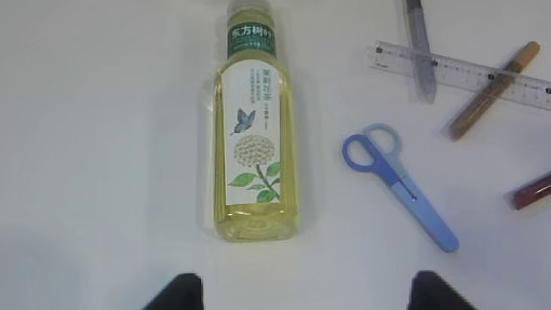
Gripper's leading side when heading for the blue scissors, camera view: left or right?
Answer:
Right
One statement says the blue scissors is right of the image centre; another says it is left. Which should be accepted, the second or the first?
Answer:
The first
